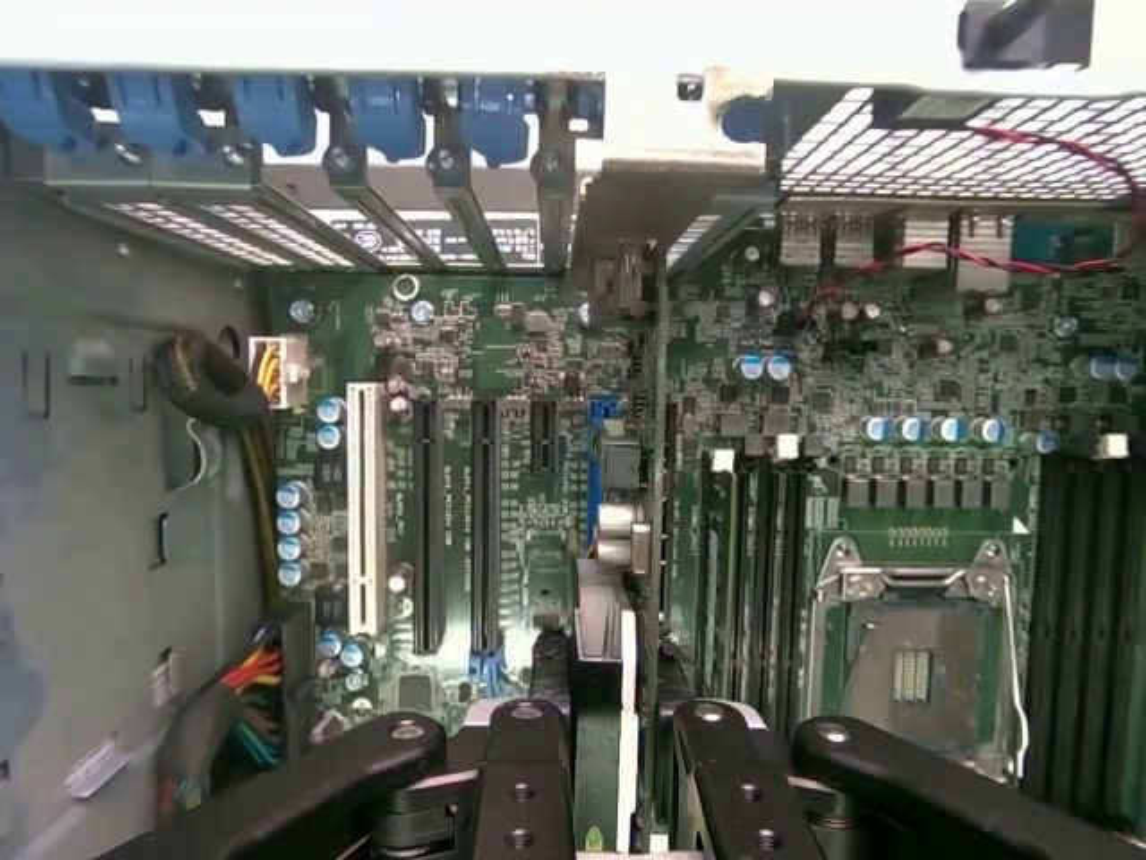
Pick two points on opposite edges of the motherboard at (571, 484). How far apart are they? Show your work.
Real size ≈ 27.4 cm
Opposite edges: (279, 468), (1039, 510)
Size in the image = √((1039 - 279)² + (510 - 468)²) = 761 px
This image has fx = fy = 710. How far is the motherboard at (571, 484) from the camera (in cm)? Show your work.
Depth = focal length · real size / size in the image = 710 · 27.4 / 761 = 25.6 cm
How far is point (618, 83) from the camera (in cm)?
9.7
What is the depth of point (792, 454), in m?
0.233
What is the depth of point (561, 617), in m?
0.254
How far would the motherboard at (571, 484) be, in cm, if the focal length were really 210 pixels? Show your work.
Depth = focal length · real size / size in the image = 210 · 27.4 / 761 = 7.6 cm
